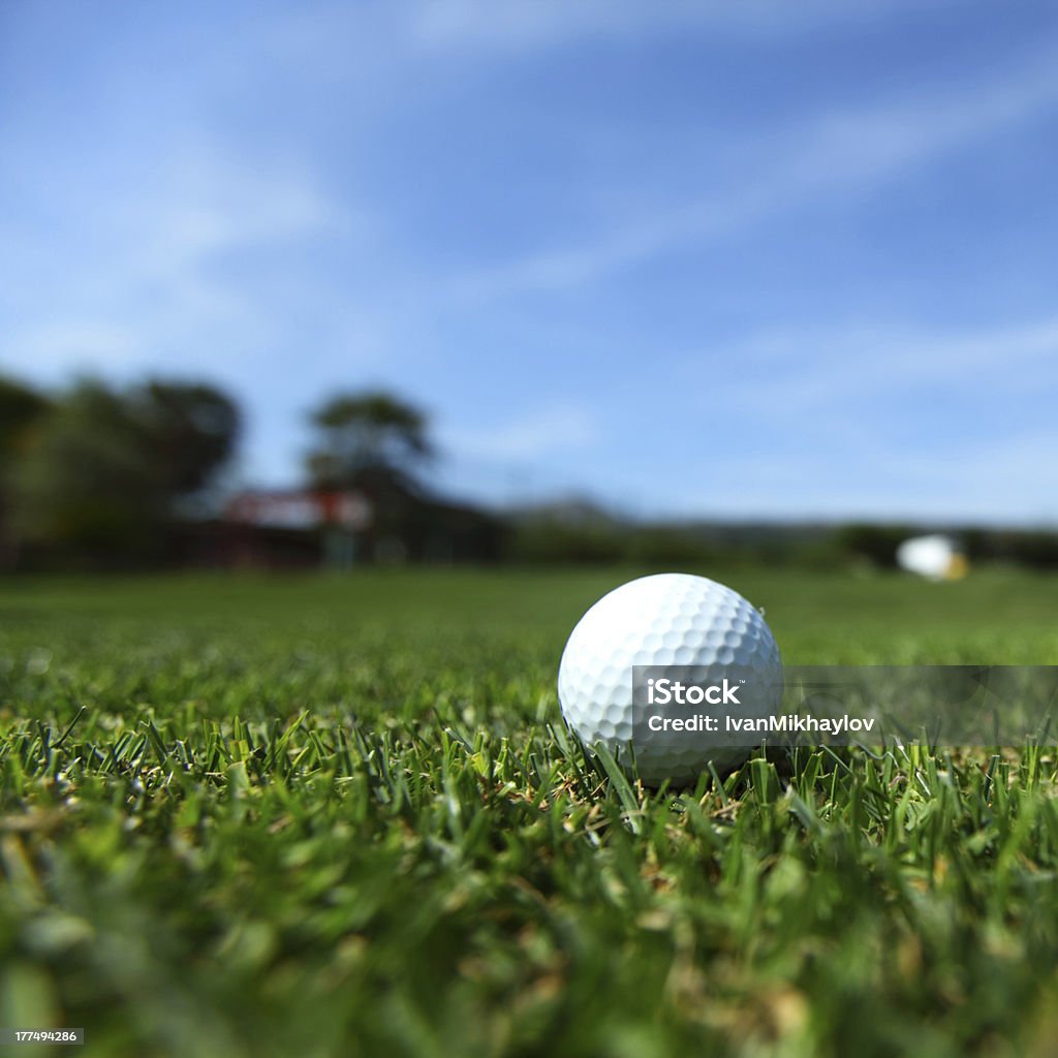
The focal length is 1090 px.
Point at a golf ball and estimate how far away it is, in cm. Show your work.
Pixel: (666, 642)
Edges: (563, 707), (773, 636)
Span in the image = √((773 − 563)² + (707 − 636)²) = 222 px
Physical span ≈ 4.2 cm
Depth = focal length × physical span ÷ span in the image = 1090 × 4.2 ÷ 222 = 20.6 cm
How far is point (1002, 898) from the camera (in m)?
0.188
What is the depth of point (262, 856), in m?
0.190
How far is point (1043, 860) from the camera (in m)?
0.192
